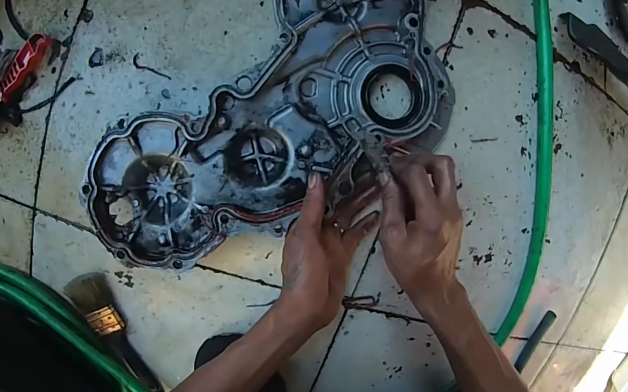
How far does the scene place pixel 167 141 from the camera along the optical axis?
33.7 centimetres

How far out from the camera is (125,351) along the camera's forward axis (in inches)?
16.37

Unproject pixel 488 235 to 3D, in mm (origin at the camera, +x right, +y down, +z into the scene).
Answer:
(222, 48, 445)

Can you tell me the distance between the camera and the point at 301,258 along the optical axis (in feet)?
1.03

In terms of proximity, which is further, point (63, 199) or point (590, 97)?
point (590, 97)

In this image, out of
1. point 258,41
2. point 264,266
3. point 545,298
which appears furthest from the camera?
point 545,298

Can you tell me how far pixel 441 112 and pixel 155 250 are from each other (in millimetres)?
333

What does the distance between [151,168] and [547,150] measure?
458 millimetres

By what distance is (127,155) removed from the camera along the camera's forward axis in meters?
0.33

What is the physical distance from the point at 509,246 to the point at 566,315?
8.35 inches

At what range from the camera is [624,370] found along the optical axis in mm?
540

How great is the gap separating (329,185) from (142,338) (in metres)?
0.30

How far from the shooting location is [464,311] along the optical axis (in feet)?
1.07

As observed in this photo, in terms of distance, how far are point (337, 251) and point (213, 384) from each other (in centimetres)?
18.1

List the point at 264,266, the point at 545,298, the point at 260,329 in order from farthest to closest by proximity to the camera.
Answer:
the point at 545,298, the point at 264,266, the point at 260,329

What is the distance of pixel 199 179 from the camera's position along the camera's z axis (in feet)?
1.14

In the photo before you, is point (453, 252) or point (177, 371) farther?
point (177, 371)

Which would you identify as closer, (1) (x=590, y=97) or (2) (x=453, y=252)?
(2) (x=453, y=252)

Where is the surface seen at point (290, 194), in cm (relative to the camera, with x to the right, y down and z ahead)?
(-2.3, -0.2, 36.9)

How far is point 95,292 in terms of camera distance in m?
0.37

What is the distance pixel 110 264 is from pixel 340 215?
26.9 centimetres

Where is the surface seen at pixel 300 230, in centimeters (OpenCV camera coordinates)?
(-1.2, 3.0, 32.8)

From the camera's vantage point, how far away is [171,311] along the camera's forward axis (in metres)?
0.41
